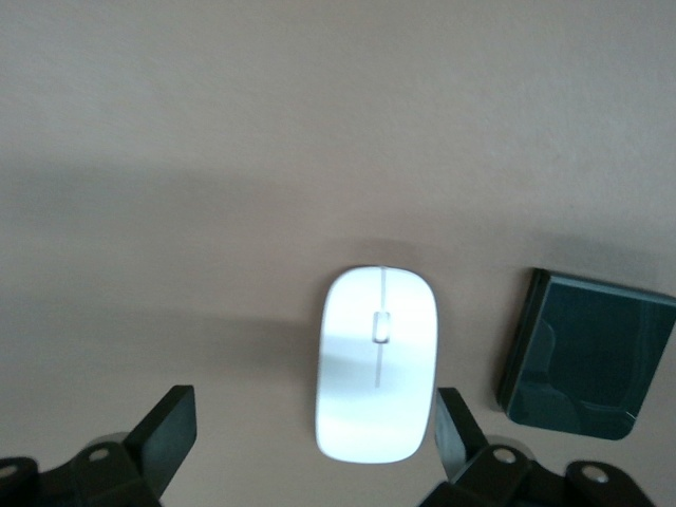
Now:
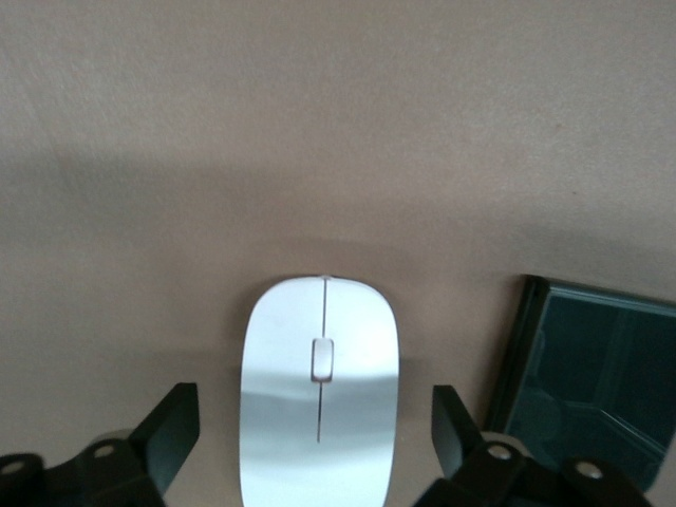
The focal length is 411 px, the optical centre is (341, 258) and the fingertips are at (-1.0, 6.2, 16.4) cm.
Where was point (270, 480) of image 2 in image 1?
[340, 420]
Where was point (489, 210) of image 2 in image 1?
[505, 218]
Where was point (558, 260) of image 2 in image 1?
[558, 256]
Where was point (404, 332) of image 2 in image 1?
[440, 309]
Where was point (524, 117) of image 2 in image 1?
[533, 149]
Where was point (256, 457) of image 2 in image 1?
[330, 403]
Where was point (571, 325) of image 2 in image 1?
[567, 306]
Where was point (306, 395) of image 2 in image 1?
[368, 355]
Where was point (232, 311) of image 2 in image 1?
[313, 292]
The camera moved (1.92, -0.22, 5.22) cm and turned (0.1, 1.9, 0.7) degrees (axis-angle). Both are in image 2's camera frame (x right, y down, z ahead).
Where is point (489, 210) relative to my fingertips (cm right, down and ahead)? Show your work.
Match in image 1: (505, 218)
Lens distortion: small
Without the rotation = (505, 218) rotated by (-0.1, -1.9, -0.7) degrees = (489, 217)
Disparity in y = 217 − 210 = 7 px, too small to triangulate
Depth ≈ 15.4 cm
Right of the camera = (x − centre x) × depth ÷ focal length = (489 − 341) × 15.4 ÷ 411 = 5.5 cm
Down from the camera = (y − centre y) × depth ÷ focal length = (210 − 258) × 15.4 ÷ 411 = -1.8 cm
Offset = (right, down, depth) − fingertips = (5.5, -1.8, 15.4) − (-1.0, 6.2, 16.4) = (6.5, -8.0, -1.0) cm
Between the fingers? no
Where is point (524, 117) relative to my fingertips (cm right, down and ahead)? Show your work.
Match in image 1: (533, 149)
Lens distortion: small
Without the rotation = (533, 149) rotated by (-0.1, -1.9, -0.7) degrees = (515, 149)
Disparity in y = 149 − 117 = 32 px
Pixels from centre = 149 − 258 = -109 px
Depth = (focal length × move down − pixels from centre × move ahead) ÷ disparity = (411 × (-0.22) − (-109) × 5.22) ÷ 32 = (-90.42 − (-568.98)) ÷ 32 = 478.56 ÷ 32 = 15.0 cm
Right of the camera = (x − centre x) × depth ÷ focal length = (524 − 341) × 15.0 ÷ 411 = 6.7 cm
Down from the camera = (y − centre y) × depth ÷ focal length = (117 − 258) × 15.0 ÷ 411 = -5.1 cm
Offset = (right, down, depth) − fingertips = (6.7, -5.1, 15.0) − (-1.0, 6.2, 16.4) = (7.7, -11.3, -1.4) cm
Between the fingers? no
